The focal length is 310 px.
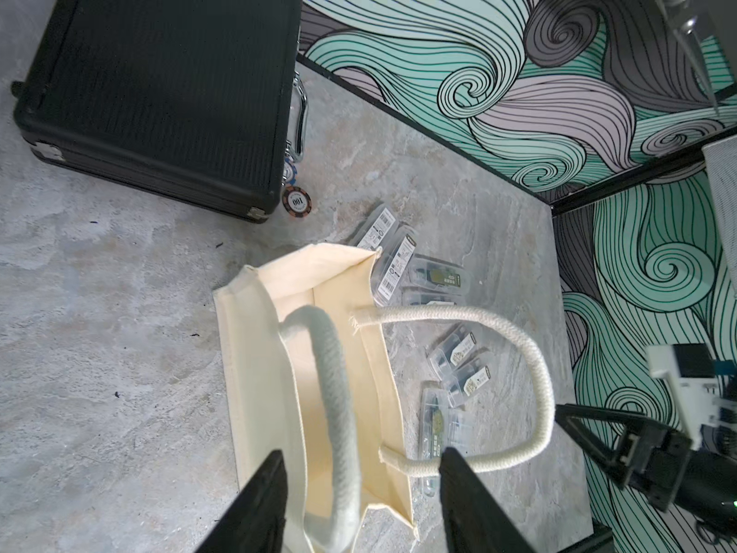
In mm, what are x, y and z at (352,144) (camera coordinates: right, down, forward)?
(-26, -199, 503)

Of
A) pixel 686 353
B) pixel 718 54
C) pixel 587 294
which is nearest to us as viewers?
pixel 686 353

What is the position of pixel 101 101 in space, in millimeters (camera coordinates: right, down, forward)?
(-235, -144, 270)

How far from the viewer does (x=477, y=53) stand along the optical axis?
0.516 metres

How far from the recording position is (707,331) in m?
0.639

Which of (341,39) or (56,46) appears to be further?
(341,39)

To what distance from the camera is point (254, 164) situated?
33.3cm

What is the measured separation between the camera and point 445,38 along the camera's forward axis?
49.5 cm

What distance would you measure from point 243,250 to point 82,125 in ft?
0.549

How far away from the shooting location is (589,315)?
2.619 feet

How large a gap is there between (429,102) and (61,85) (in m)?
0.532

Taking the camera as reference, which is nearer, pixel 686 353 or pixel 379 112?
pixel 686 353

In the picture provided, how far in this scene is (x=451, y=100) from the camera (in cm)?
59.7

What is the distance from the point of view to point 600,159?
2.410ft

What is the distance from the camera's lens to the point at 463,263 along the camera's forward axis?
23.66 inches

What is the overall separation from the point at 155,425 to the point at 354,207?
351 mm

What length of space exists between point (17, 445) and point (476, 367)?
1.825 ft
